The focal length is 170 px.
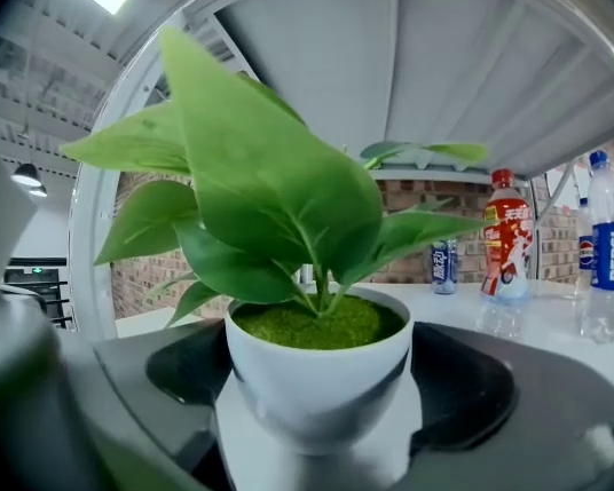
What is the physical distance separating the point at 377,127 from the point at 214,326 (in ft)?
1.547

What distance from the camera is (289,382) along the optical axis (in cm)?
4.7

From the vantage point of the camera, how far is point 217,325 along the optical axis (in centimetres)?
7.2

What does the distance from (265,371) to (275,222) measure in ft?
0.161

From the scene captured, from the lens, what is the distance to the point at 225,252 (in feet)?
0.214

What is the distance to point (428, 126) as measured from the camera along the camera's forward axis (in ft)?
0.984

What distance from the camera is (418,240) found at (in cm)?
5.8

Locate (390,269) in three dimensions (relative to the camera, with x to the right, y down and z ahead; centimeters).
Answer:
(30.3, 9.1, 58.8)

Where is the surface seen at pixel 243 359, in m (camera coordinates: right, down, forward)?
(-0.023, 0.041, 0.055)

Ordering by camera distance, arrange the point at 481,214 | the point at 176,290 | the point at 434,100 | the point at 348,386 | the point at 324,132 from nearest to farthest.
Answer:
1. the point at 348,386
2. the point at 434,100
3. the point at 324,132
4. the point at 481,214
5. the point at 176,290

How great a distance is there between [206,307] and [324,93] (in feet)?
3.340

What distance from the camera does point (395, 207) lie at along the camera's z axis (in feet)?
1.913

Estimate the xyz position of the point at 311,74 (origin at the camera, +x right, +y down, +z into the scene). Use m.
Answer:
(0.000, -0.289, 0.218)

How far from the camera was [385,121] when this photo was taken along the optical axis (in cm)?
31.1

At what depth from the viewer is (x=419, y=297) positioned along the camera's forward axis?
0.396 meters

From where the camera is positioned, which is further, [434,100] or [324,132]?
[324,132]

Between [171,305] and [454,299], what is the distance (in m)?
1.400

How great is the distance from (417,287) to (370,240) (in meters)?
0.549

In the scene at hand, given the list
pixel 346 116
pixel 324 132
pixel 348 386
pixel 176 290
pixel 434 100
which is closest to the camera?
pixel 348 386

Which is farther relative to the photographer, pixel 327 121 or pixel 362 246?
pixel 327 121

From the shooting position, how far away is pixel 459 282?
50.1 centimetres

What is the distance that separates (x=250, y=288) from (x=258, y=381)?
34 millimetres
